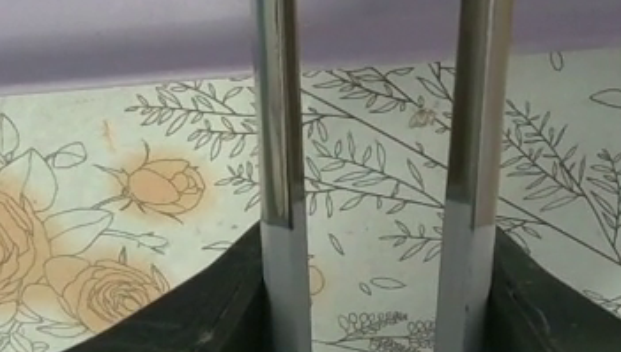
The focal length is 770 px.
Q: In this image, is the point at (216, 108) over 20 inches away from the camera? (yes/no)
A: No
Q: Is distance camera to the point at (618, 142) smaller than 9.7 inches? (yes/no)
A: Yes
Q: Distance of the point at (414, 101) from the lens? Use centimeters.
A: Around 18.1 centimeters.
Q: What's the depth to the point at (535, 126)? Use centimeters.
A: Somewhere near 18.1 centimeters.
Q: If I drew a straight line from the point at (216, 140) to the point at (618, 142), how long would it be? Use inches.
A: It's about 3.9 inches.
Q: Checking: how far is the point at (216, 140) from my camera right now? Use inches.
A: Roughly 7.5 inches.
